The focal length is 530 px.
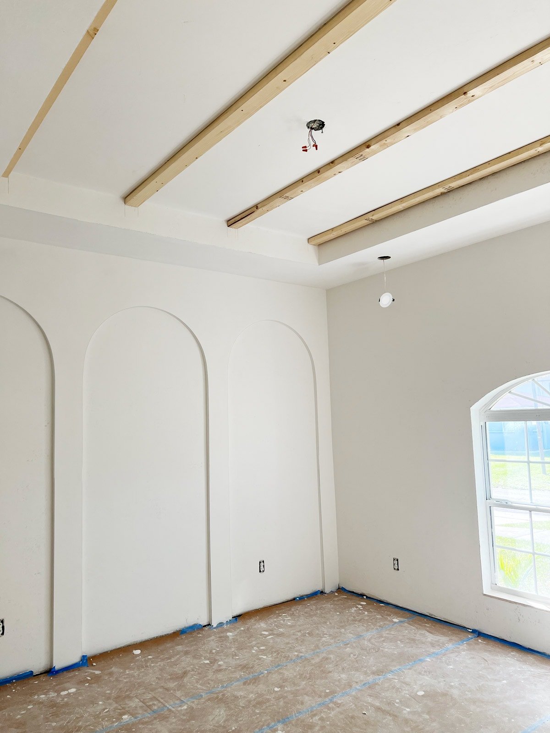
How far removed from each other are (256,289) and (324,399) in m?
1.31

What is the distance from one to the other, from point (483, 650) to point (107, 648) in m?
2.66

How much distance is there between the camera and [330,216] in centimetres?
408

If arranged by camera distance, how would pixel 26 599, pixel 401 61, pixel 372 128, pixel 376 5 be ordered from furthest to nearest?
pixel 26 599
pixel 372 128
pixel 401 61
pixel 376 5

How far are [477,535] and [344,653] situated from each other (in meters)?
1.32

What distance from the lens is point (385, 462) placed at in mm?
4758

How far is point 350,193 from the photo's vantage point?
367 centimetres

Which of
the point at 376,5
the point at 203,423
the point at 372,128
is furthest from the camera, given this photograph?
the point at 203,423

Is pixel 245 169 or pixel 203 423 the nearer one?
pixel 245 169

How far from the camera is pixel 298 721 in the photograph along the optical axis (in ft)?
9.45

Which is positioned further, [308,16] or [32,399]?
[32,399]

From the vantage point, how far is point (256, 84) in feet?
7.91

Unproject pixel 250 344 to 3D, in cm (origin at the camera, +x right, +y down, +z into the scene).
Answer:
(-23, -21, 486)

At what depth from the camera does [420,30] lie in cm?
214

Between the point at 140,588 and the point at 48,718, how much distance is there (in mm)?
1106

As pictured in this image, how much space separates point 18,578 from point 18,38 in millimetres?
3128

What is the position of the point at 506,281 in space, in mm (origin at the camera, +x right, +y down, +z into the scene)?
(1717, -633, 3900)

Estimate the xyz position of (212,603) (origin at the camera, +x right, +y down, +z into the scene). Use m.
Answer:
(-0.50, 1.92, 4.27)

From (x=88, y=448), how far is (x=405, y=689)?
8.64 feet

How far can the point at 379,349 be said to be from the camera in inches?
191

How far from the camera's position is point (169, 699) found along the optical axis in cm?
312

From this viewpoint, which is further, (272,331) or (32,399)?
(272,331)

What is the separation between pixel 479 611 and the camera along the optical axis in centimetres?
396
